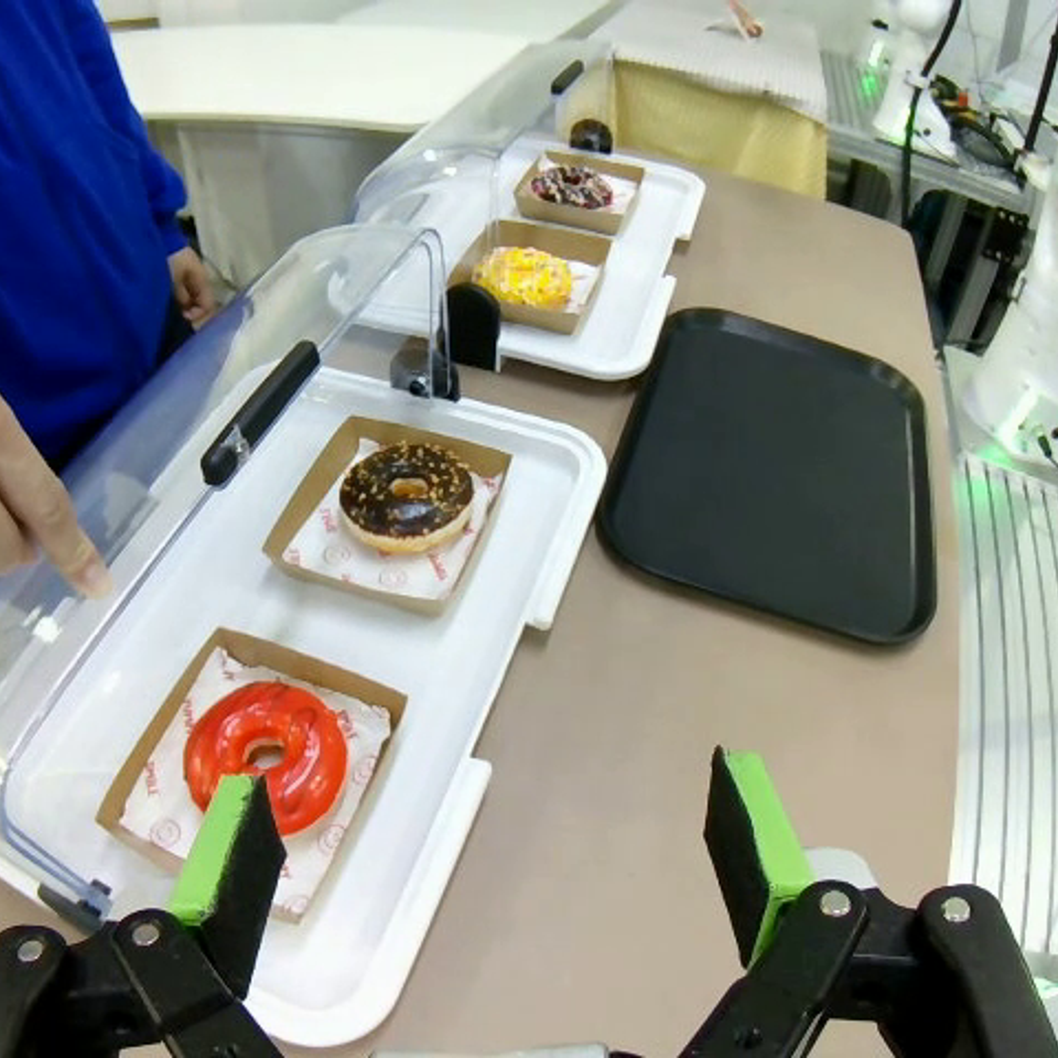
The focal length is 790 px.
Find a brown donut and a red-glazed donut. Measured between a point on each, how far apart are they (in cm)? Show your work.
Brown donut: pixel (408, 494), depth ≈ 55.0 cm
Red-glazed donut: pixel (265, 715), depth ≈ 43.4 cm
Gap across the image ≈ 15.4 cm
Depth gap = 55.0 - 43.4 = 11.6 cm
Distance = √(gap across the image² + depth gap²) = √(15.4² + 11.6²) = 19.3 cm
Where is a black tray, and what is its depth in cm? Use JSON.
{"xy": [770, 468], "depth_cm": 60.7}
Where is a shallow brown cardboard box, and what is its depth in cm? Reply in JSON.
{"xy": [486, 461], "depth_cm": 58.0}
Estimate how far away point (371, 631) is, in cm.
50.9
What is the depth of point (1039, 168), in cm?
91.8
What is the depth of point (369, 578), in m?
0.53
